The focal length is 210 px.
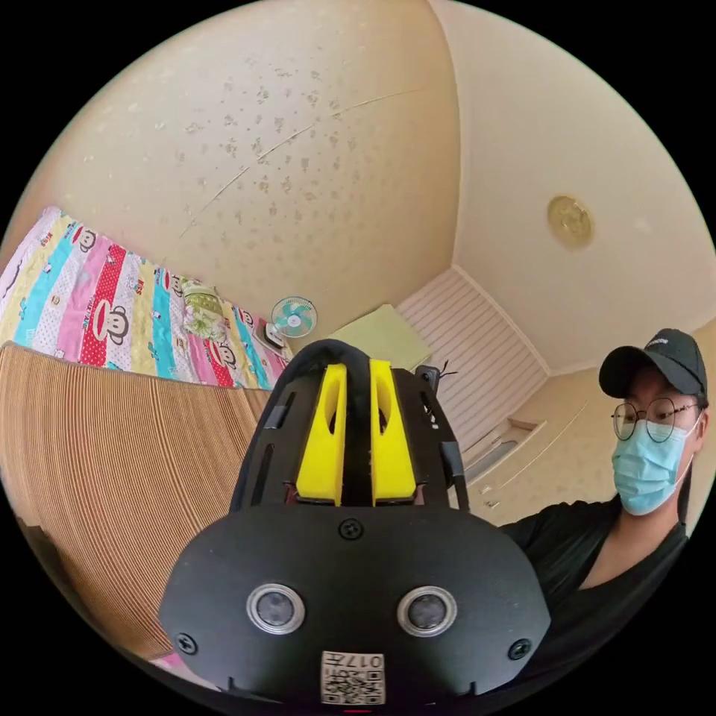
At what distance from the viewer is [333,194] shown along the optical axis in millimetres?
1080

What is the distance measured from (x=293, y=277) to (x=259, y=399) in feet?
3.157

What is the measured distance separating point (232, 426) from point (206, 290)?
2.777 ft

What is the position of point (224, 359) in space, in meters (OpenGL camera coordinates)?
(-0.741, 0.023, -1.010)

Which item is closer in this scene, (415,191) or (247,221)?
(247,221)

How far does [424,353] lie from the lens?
2380 mm

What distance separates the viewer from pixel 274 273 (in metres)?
1.373

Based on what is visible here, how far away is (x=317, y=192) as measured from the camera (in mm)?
1020

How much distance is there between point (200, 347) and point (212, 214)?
72.4 cm

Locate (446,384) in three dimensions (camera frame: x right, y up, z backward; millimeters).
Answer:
(1060, -251, -2451)

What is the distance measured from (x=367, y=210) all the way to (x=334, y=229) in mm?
289

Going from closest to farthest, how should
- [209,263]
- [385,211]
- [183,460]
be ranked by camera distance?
1. [183,460]
2. [209,263]
3. [385,211]

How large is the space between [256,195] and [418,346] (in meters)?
2.120

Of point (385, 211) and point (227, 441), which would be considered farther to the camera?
point (385, 211)

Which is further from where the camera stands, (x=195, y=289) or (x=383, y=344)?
(x=383, y=344)

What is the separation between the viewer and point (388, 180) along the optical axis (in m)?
1.148

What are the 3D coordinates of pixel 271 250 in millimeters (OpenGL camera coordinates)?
(-588, 751, -1207)

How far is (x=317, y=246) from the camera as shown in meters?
1.378

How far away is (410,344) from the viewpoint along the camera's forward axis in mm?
2401

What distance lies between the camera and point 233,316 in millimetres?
1309

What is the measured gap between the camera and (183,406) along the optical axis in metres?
0.621

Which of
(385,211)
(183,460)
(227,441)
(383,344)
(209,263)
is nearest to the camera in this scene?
(183,460)

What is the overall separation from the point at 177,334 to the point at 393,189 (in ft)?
5.513
